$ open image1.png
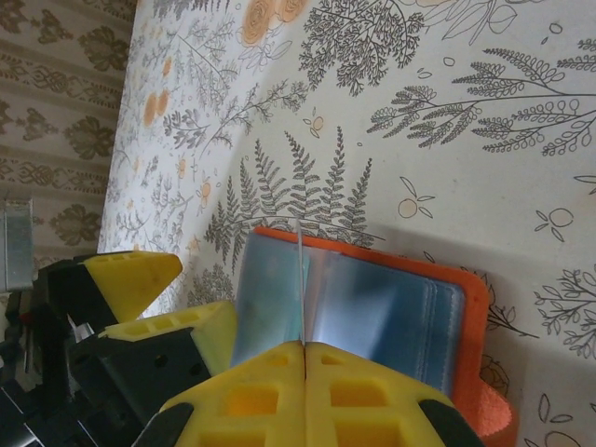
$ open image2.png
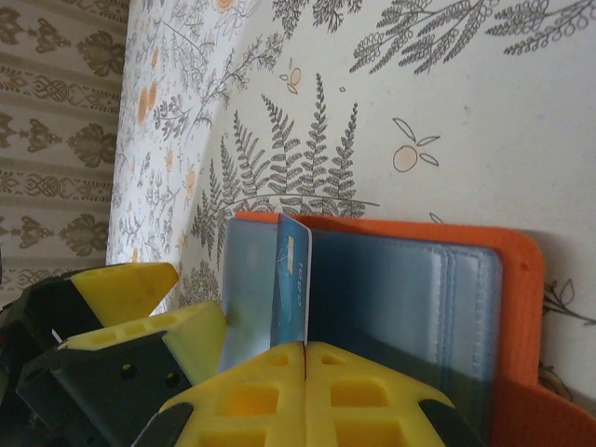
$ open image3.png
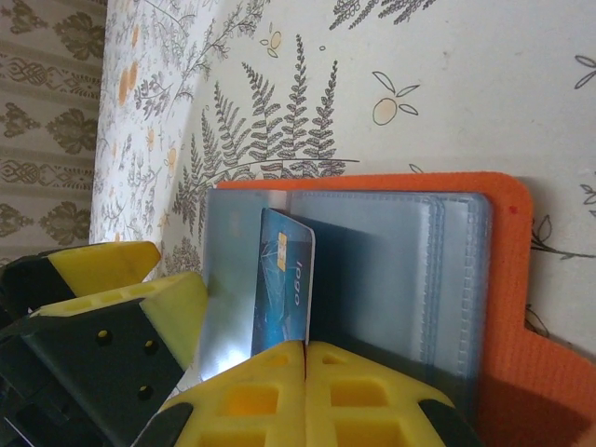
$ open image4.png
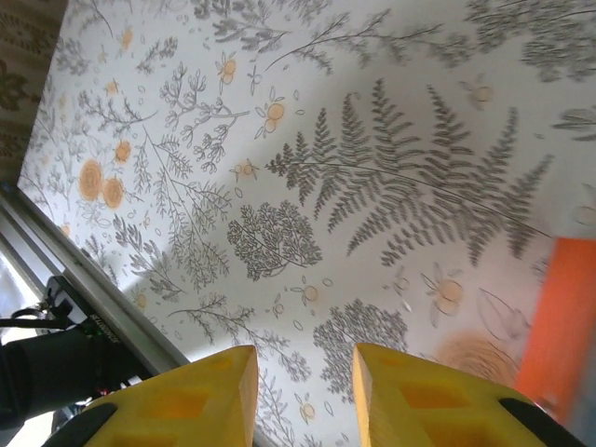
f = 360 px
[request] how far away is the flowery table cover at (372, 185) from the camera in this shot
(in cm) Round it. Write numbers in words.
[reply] twenty-one centimetres
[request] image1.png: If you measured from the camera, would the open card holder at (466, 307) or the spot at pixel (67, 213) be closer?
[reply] the open card holder at (466, 307)
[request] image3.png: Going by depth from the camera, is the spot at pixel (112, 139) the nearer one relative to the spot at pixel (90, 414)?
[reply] no
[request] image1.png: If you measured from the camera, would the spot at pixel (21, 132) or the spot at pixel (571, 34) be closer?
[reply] the spot at pixel (571, 34)
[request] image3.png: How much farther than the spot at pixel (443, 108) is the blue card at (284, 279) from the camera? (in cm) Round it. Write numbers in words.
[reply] two centimetres
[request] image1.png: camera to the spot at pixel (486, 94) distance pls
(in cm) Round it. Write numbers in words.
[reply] thirteen centimetres
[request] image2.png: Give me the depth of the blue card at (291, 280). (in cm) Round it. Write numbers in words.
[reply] twelve centimetres
